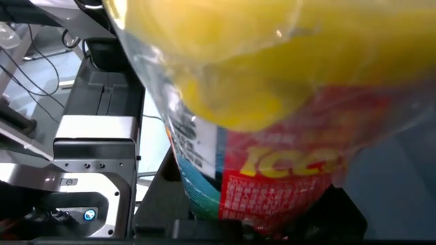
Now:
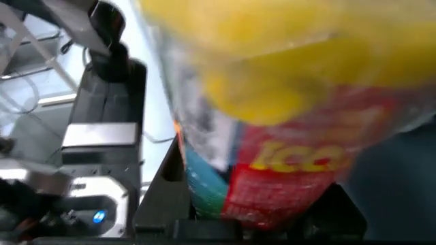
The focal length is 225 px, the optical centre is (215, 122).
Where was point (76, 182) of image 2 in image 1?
[67, 176]
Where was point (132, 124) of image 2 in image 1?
[129, 118]
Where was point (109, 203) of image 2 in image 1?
[100, 201]
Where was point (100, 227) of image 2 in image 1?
[90, 226]
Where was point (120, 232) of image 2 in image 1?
[109, 232]
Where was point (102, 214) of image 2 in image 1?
[92, 213]
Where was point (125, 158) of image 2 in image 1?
[120, 153]
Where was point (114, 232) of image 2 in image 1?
[104, 232]
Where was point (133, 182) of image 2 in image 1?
[128, 179]
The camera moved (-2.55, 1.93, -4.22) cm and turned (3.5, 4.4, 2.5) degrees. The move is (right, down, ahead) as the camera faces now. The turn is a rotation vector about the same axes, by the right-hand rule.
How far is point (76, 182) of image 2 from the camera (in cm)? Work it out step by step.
In image 1: (67, 176)
Lens distortion: small
Corrected for the turn = (67, 176) rotated by (-3.5, -4.4, -2.5) degrees = (41, 202)
Shift in x = 41 - 76 = -35 px
Pixels from centre = 41 - 215 = -174 px
Depth = (focal length · move right - pixels from centre · move ahead) / shift = (225 · (-2.55) - (-174) · (-4.22)) / (-35) = (-573.75 - 734.28) / (-35) = -1308.03 / (-35) = 37.4 cm
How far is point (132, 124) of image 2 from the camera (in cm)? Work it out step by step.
In image 1: (129, 118)
Lens distortion: small
Corrected for the turn = (129, 118) rotated by (-3.5, -4.4, -2.5) degrees = (109, 136)
Shift in x = 109 - 132 = -23 px
Pixels from centre = 109 - 215 = -106 px
Depth = (focal length · move right - pixels from centre · move ahead) / shift = (225 · (-2.55) - (-106) · (-4.22)) / (-23) = (-573.75 - 447.32) / (-23) = -1021.07 / (-23) = 44.4 cm
